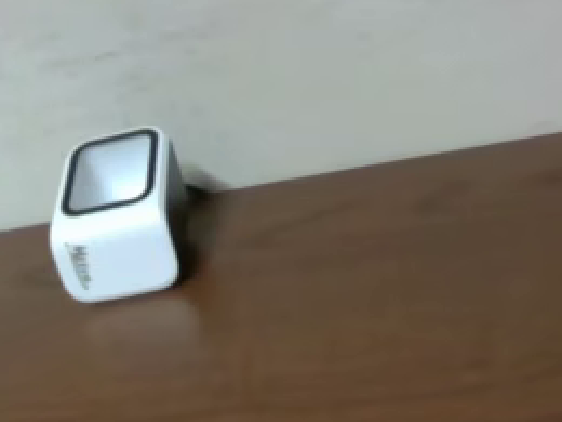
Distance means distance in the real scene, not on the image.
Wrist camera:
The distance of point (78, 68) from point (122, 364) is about 27.4 cm.
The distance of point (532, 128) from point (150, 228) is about 31.1 cm.
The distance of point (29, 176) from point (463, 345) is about 43.5 cm.
